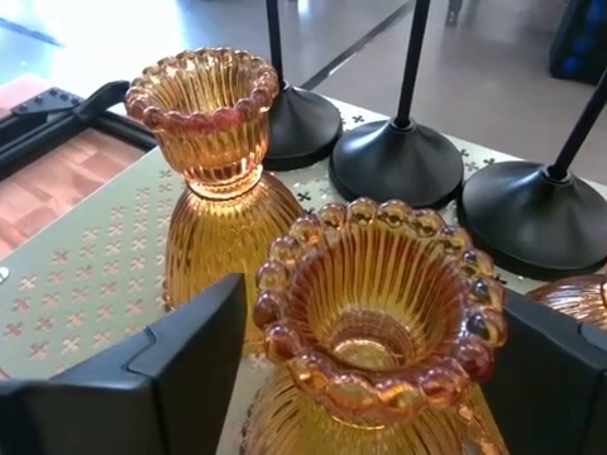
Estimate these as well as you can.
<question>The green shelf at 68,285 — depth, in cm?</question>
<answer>Approx. 17.5 cm</answer>
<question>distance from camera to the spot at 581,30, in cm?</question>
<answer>Approx. 196.4 cm</answer>
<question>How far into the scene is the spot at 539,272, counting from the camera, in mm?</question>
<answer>Approx. 165 mm</answer>
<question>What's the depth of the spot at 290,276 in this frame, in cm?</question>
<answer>Approx. 7.2 cm</answer>
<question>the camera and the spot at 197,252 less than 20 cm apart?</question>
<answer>Yes</answer>
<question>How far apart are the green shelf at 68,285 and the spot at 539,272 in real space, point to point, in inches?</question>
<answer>Approx. 7.7 in</answer>
